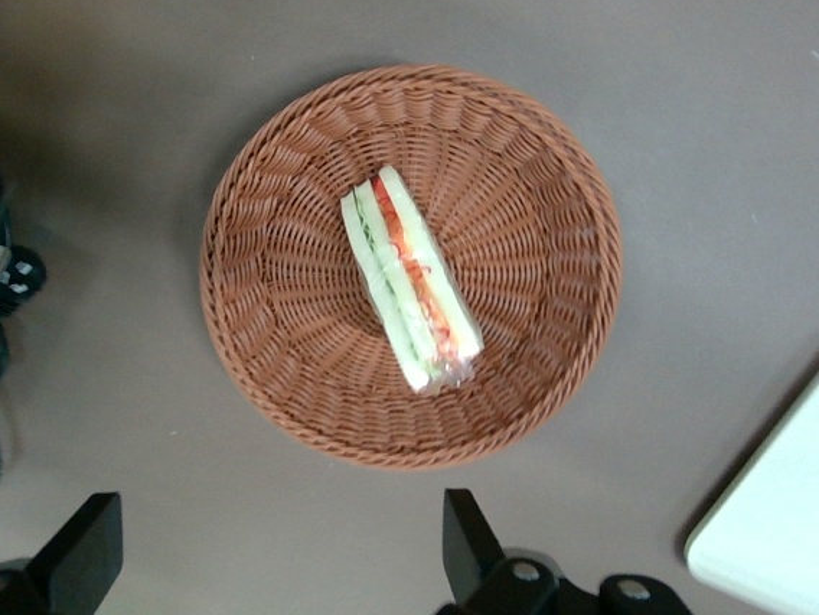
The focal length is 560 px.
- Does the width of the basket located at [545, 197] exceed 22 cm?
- yep
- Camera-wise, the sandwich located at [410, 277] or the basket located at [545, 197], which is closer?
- the sandwich
